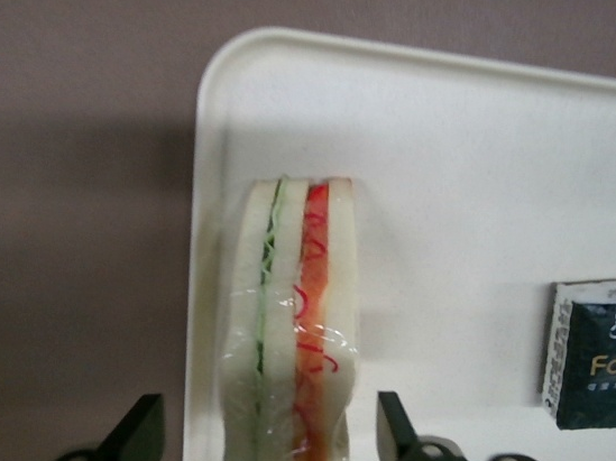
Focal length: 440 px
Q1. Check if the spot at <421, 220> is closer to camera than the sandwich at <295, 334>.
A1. No

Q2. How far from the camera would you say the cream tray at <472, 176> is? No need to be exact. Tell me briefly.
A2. Its depth is about 205mm.

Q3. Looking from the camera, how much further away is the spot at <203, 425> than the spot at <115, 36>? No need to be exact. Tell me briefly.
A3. 47mm farther.

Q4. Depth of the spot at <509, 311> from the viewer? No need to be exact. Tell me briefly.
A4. That's 222mm.

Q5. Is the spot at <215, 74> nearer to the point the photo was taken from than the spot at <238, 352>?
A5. No

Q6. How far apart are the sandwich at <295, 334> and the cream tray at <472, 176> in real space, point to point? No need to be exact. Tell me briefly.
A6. Best guess: 117mm.

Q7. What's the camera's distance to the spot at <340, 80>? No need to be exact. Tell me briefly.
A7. Maybe 196mm.

